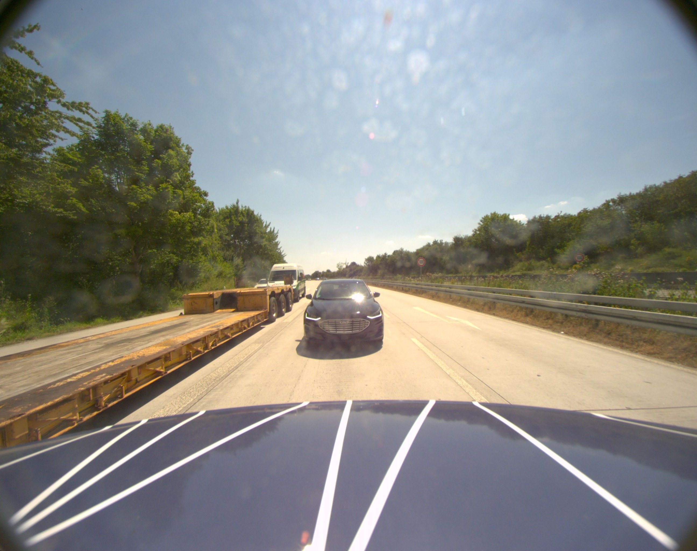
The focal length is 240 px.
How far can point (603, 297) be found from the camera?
631 cm

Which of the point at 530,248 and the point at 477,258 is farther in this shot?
the point at 477,258

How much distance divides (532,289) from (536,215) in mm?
26875

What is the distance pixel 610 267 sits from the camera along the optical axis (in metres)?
19.7

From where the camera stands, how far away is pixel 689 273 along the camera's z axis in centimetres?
1446

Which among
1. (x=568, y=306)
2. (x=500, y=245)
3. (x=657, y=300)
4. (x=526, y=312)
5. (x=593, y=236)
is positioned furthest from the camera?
(x=500, y=245)

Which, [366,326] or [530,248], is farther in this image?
[530,248]

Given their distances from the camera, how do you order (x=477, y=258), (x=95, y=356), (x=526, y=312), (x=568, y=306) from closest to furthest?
(x=95, y=356) → (x=568, y=306) → (x=526, y=312) → (x=477, y=258)

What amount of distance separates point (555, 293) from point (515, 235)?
1199 inches

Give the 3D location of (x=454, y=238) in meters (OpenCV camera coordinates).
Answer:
(18.85, -7.08, 44.07)

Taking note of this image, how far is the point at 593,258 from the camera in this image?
22335 mm

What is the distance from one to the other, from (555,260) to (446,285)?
18670 millimetres

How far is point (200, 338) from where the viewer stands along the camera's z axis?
4841 mm

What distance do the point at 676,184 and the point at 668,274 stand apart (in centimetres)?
746

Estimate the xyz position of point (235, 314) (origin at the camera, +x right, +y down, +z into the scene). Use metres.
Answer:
(-3.68, 1.18, 7.90)

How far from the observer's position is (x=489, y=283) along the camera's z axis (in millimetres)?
11562

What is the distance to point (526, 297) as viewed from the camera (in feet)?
26.3

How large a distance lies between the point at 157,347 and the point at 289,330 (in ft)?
12.5

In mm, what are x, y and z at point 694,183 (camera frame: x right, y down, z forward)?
(23768, -6489, 16860)

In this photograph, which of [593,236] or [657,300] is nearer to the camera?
[657,300]

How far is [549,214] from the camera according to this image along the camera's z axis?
2852 centimetres

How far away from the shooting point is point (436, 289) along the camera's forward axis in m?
15.1

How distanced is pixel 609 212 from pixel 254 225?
130 feet
